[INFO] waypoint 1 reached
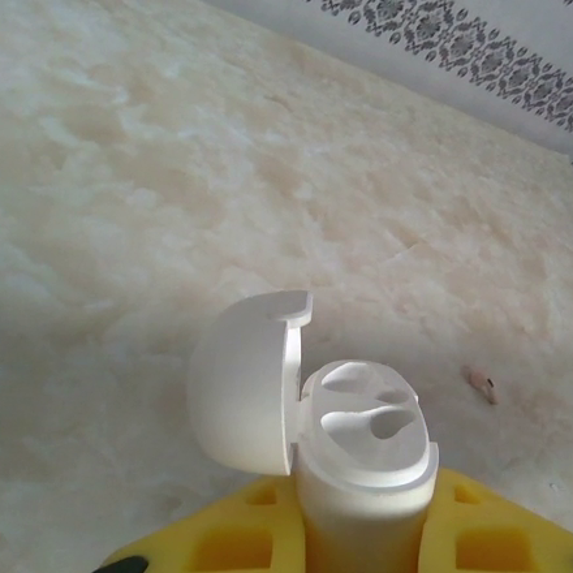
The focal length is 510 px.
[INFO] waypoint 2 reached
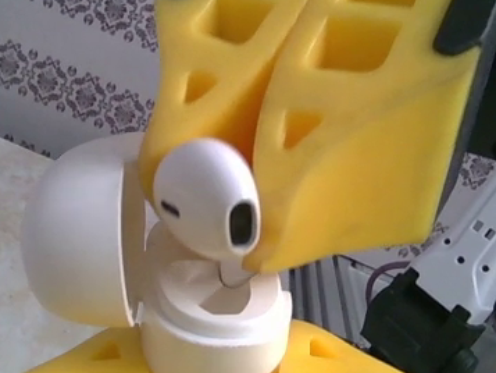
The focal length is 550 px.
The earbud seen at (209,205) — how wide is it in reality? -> around 1.4 centimeters
